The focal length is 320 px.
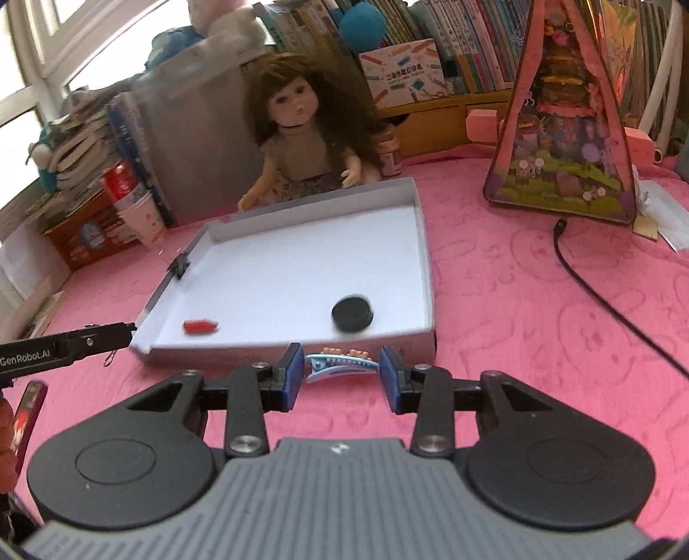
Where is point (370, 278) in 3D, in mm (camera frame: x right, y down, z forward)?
(27, 3, 300)

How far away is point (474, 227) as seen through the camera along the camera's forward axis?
0.316m

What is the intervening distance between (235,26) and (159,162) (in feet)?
0.953

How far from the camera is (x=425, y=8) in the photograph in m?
0.345

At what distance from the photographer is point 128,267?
1.701ft

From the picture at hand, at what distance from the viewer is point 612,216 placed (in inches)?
9.71

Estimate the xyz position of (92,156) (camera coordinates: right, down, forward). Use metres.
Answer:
(-0.497, -0.237, 0.465)

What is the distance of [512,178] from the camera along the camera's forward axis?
300 mm

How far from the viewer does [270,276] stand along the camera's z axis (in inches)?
13.66

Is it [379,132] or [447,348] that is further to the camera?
[379,132]

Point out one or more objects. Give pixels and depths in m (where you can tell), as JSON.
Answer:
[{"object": "blue hair clip", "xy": [340, 365]}, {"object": "black round cap", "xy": [352, 313], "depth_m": 0.259}, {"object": "pink triangular toy house", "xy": [560, 125], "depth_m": 0.240}, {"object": "black cable", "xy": [603, 303]}]

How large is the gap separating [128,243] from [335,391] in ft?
2.050

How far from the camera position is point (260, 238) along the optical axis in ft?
1.377

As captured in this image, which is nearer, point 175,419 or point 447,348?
point 175,419

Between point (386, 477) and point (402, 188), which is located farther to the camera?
point (402, 188)

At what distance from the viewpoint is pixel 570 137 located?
9.45 inches

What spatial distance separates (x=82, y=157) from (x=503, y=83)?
79.7 cm

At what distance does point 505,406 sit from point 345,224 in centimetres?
33.2
